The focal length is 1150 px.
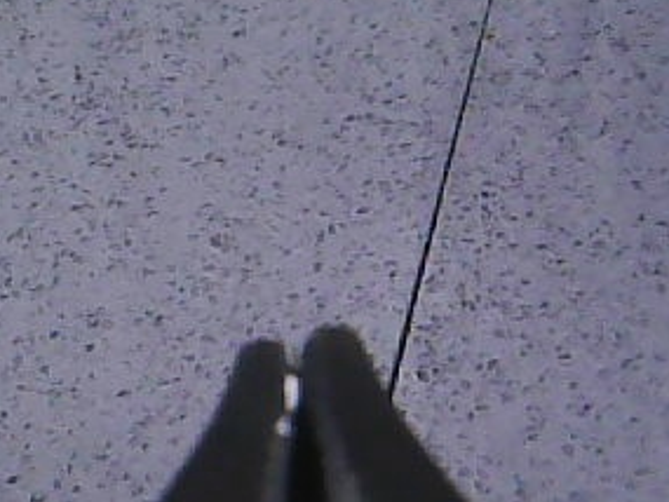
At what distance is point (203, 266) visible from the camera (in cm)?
32.0

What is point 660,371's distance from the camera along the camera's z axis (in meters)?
0.304

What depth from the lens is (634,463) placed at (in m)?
0.291

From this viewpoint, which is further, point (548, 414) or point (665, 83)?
point (665, 83)

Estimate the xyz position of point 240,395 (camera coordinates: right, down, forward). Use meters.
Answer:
(-0.008, 0.012, 0.101)

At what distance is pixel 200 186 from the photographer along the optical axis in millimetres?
336

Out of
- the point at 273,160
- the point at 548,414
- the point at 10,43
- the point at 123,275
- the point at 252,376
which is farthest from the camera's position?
the point at 10,43

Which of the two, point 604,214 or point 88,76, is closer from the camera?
point 604,214

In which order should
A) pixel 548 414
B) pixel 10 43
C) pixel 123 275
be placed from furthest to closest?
pixel 10 43
pixel 123 275
pixel 548 414

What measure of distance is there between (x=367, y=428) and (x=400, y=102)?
0.873ft

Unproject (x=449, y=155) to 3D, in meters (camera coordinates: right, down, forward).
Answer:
(0.034, -0.028, 0.344)

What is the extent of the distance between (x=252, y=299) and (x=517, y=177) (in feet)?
0.282

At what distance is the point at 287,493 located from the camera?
0.088 m

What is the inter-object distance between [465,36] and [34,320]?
16.2 cm

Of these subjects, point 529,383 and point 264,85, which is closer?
point 529,383

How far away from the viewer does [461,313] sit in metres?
0.313

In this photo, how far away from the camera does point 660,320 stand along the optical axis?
0.313m

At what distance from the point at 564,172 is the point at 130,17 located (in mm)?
149

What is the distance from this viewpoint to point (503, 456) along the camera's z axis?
0.291 metres

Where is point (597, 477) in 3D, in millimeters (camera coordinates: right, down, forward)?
(62, 53, 289)

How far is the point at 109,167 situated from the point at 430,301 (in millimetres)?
103

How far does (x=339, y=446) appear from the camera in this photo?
0.092 m

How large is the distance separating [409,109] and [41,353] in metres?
0.131
